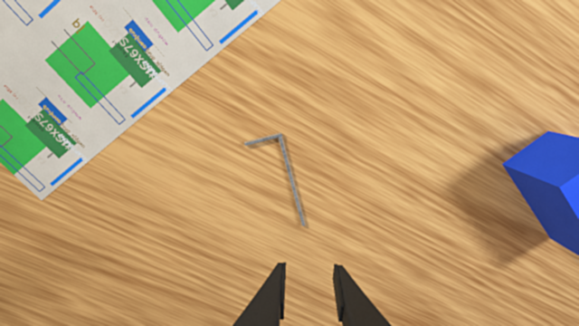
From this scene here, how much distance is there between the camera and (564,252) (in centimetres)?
29.9

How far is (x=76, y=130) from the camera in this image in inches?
9.76

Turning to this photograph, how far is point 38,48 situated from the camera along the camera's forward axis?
0.758ft

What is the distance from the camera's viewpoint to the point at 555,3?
0.24 metres

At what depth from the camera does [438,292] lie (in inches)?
11.99

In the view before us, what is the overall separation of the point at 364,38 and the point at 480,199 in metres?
0.17

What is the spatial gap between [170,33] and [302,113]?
113mm

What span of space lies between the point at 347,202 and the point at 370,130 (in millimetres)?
63

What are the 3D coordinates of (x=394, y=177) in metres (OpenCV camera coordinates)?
(0.089, 0.013, 0.271)

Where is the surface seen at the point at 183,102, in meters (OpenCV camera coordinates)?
(-0.081, -0.046, 0.246)

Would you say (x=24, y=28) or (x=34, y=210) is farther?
(x=34, y=210)

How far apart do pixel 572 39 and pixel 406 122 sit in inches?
5.45

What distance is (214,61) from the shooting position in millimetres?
239

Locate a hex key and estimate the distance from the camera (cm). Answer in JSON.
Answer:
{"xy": [287, 167], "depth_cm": 26.1}

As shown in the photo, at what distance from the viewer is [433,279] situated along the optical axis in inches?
11.83

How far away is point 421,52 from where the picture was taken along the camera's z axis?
24.4cm

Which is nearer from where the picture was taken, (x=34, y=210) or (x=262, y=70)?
(x=262, y=70)
